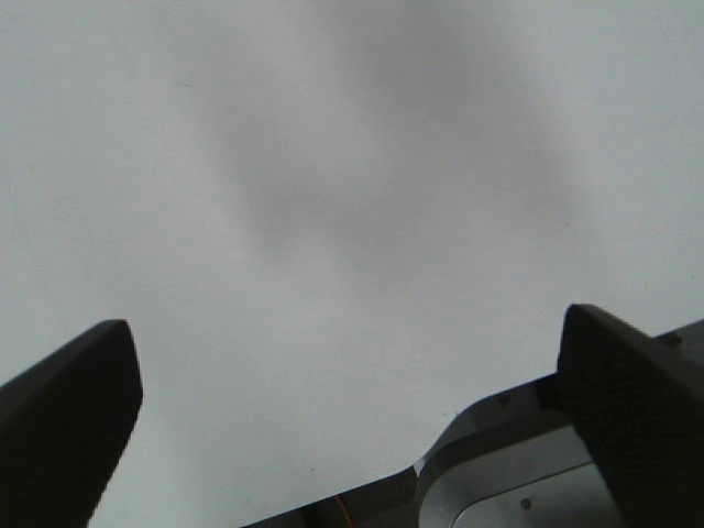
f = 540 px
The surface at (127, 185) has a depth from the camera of 28cm.
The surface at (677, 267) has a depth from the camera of 28cm.
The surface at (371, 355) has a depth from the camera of 30cm.
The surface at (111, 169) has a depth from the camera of 28cm.
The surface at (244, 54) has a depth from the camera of 27cm.
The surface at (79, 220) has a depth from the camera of 29cm.
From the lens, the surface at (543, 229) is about 28cm away.
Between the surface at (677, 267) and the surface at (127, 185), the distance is 29cm.
